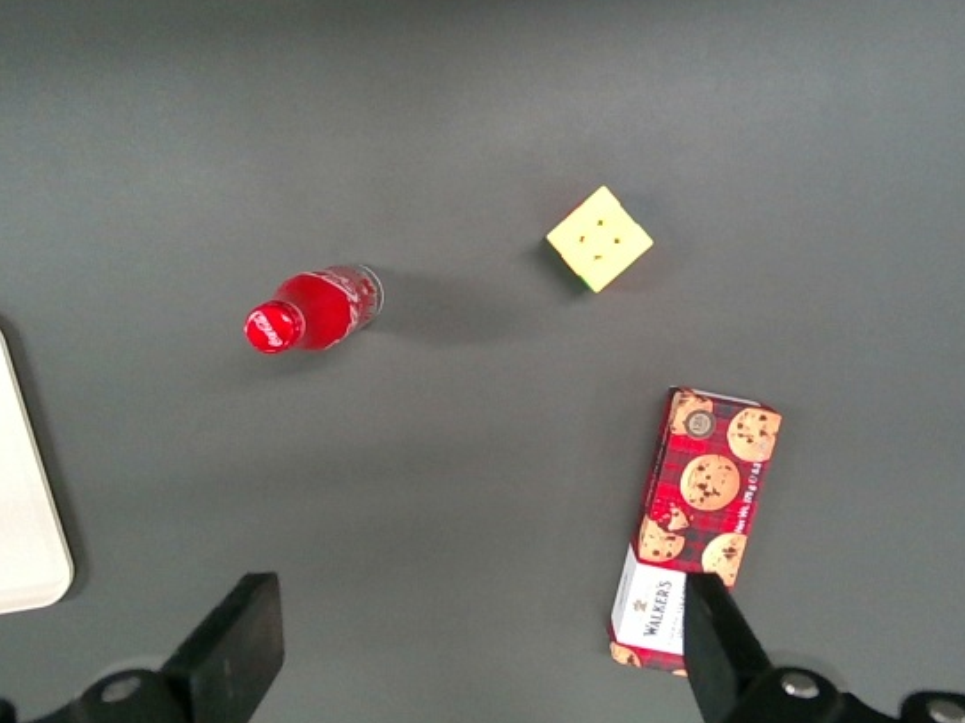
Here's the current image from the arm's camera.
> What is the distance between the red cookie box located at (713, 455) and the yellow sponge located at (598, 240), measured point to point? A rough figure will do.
20 cm
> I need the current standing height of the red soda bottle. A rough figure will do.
18 cm
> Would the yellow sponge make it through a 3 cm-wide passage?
nope
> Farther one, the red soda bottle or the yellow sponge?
the yellow sponge
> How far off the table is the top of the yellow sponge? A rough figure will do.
6 cm
